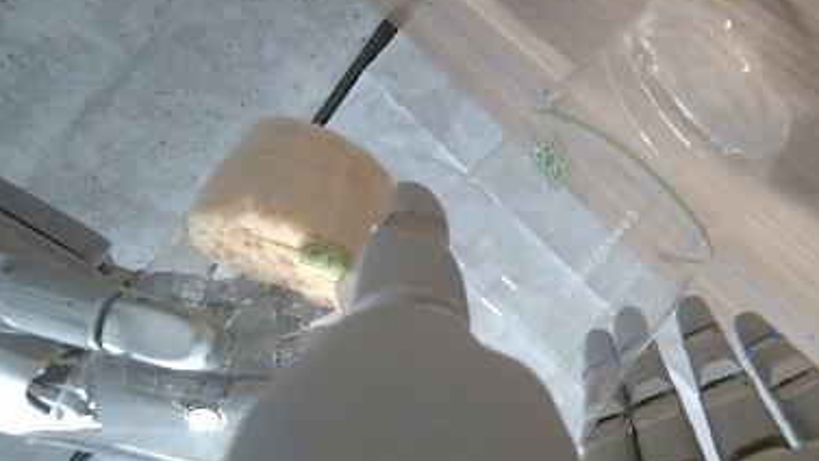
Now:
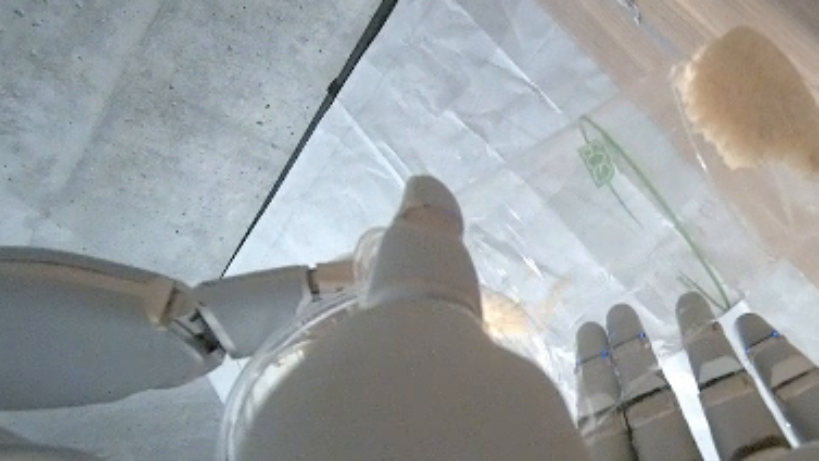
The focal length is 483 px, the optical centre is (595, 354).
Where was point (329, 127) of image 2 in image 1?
hidden
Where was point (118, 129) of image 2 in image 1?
hidden
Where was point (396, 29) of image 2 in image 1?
[339, 126]
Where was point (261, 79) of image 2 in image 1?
[196, 171]
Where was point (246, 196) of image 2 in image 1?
hidden
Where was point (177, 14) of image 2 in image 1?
[107, 109]
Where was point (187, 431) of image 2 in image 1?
out of view
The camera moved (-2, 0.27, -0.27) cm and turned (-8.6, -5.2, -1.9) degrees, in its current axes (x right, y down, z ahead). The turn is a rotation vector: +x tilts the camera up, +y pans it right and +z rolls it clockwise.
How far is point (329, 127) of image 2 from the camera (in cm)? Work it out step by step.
In image 1: hidden, so can't triangulate
Depth: about 85.0 cm
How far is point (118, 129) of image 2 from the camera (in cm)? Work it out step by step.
In image 1: hidden, so can't triangulate
Depth: about 77.0 cm
